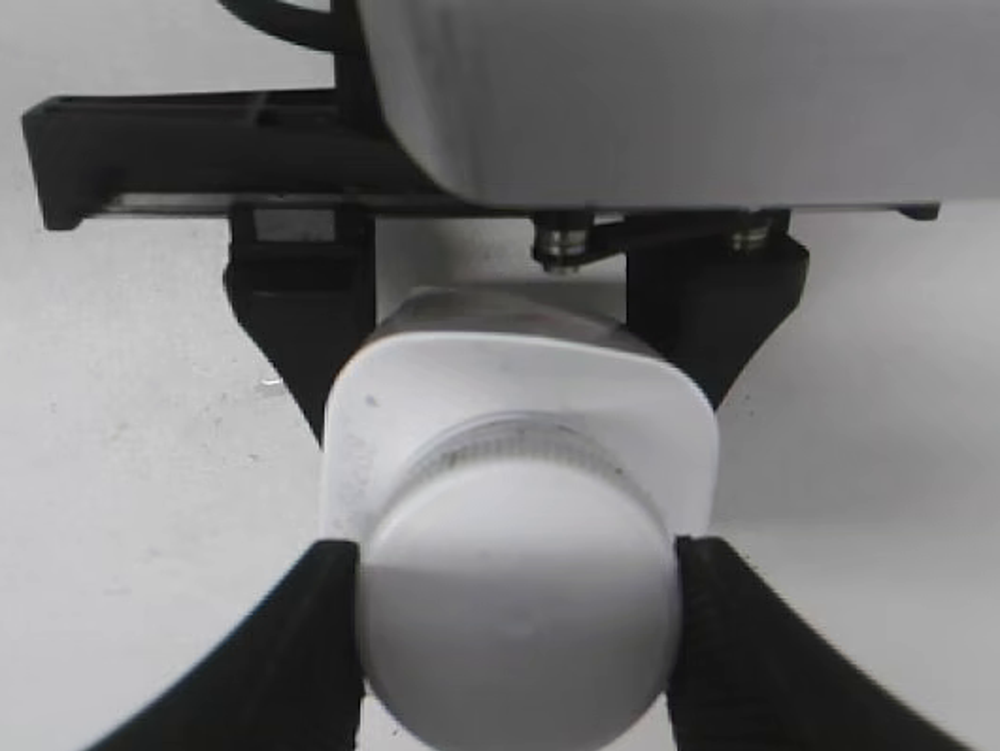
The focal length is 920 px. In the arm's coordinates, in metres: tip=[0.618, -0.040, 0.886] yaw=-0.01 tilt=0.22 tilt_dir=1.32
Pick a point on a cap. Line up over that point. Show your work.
Cap: at (519, 633)
Going straight down, the gripper lands at: (520, 612)
Error right in the image ~ -0.001 m
Error up in the image ~ 0.004 m
Image right, in the arm's axes = (cos(yaw), sin(yaw)) = (cos(-0.01), sin(-0.01)) = (1.000, -0.010)
Image up, in the arm's axes = (-sin(yaw), cos(yaw)) = (0.010, 1.000)
Move = error right * image right + error up * image up = -0.001 * (1.000, -0.010) + 0.004 * (0.010, 1.000) = (-0.001, 0.004) m
Target = tip + move = (0.618, -0.040) + (-0.001, 0.004) = (0.617, -0.036) m
Length of the move = sqrt((-0.001)**2 + 0.004**2) = 0.004 m
Lined up before moving (within 0.02 m)? 0.004 < 0.02, so yes
